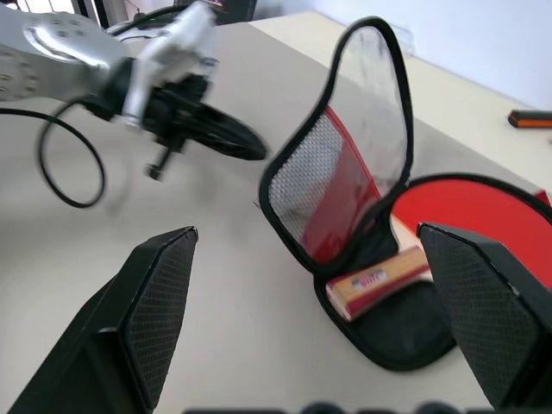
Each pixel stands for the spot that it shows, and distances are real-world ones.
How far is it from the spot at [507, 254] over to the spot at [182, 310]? 8.0cm
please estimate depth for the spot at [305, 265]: 27.9cm
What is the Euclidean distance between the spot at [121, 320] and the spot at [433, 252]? 8.3cm
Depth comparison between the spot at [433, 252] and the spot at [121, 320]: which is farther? The spot at [433, 252]
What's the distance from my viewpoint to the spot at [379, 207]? 32.3cm
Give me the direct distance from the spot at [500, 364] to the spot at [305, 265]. 21.2cm
